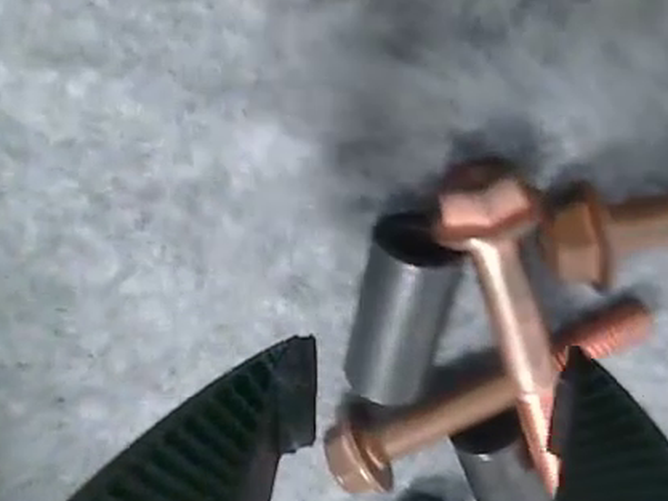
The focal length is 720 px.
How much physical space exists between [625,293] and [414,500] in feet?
0.252

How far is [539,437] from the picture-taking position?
0.146 meters

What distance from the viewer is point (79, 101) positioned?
12.6cm

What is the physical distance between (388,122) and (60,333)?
83 millimetres

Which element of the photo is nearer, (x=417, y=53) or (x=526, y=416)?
(x=417, y=53)

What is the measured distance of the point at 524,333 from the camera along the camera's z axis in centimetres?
13.4

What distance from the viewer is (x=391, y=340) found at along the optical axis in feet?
0.444

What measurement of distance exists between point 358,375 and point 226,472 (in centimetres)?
5.3

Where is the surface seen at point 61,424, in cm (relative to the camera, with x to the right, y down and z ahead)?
(-6.2, 4.0, 17.1)

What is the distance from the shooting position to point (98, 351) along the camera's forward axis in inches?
6.23

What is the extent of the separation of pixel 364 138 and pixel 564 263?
0.042 m

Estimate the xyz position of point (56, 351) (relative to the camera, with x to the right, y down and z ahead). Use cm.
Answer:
(-5.9, 2.1, 15.8)

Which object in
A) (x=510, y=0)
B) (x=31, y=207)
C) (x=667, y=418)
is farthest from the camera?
(x=667, y=418)

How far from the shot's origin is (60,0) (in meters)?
0.117

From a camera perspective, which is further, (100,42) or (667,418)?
(667,418)

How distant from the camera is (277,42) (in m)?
0.120

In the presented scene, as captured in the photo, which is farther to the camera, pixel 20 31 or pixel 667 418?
pixel 667 418

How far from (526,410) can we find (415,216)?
45mm

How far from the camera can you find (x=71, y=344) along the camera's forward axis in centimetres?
15.7

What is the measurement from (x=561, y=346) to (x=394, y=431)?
4.0 centimetres

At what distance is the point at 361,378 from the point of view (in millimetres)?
143

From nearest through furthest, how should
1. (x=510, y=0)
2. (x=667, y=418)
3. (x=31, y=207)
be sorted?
(x=510, y=0) < (x=31, y=207) < (x=667, y=418)

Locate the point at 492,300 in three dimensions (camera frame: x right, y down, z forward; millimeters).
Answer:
(29, 9, 131)
